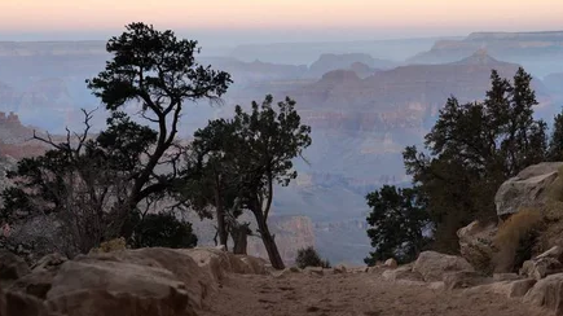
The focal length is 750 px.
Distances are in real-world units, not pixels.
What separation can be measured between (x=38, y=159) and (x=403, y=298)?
1727cm

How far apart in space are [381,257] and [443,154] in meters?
8.53

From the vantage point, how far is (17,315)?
4235mm

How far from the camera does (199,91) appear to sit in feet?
88.3

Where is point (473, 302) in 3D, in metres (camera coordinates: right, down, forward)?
(2.43, 1.83, 9.43)

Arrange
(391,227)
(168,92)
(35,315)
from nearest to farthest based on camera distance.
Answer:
(35,315) < (168,92) < (391,227)

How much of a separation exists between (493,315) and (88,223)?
38.4ft

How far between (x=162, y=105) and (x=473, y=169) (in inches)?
543

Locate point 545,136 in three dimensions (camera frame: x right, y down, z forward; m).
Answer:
(11.90, -0.96, 33.38)

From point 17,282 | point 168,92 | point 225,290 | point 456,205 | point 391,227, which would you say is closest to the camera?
point 17,282

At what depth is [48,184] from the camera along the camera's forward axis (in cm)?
2188

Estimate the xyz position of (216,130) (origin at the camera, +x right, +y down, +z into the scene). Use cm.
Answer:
(-245, -106, 2832)

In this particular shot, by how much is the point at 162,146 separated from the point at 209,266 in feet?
50.2

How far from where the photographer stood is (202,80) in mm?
27063

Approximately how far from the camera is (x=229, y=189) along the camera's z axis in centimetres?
2826

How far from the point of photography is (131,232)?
25.6 metres

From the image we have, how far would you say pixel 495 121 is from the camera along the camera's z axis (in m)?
32.5

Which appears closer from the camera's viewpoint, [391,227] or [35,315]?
[35,315]

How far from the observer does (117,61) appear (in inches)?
1030

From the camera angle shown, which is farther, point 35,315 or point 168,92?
point 168,92

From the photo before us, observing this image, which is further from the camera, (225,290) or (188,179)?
(188,179)

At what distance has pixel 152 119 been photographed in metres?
26.7

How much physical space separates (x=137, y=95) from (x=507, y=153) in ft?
52.2
